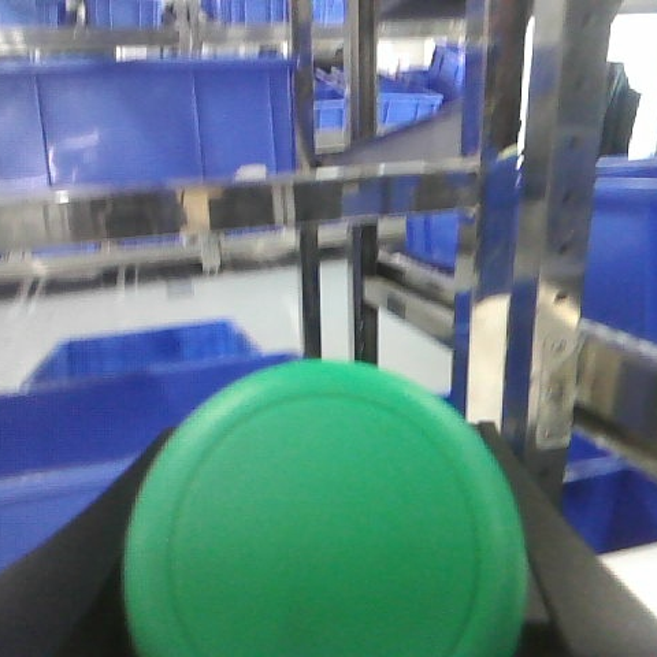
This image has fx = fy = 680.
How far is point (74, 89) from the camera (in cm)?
84.5
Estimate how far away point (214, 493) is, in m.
0.075
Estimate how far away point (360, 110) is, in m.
1.167
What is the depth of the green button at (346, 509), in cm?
7.5
